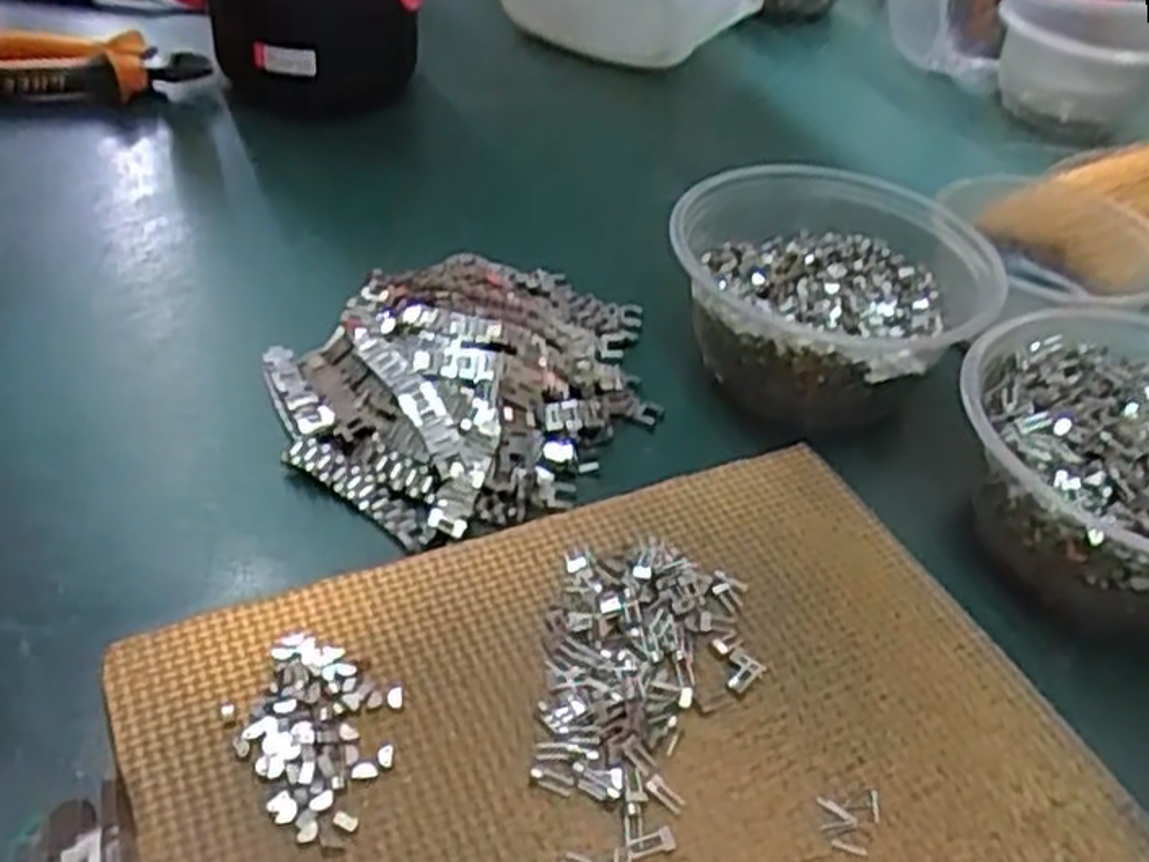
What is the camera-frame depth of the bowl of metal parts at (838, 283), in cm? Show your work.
Edges: (690, 293), (1007, 293)
Physical size across the line of sight ≈ 13.7 cm
Size in pixels = 1007 − 690 = 317 px
Focal length ≈ 1060 px
Distance = focal length × physical size ÷ size in pixels = 1060 × 13.7 ÷ 317 = 45.8 cm
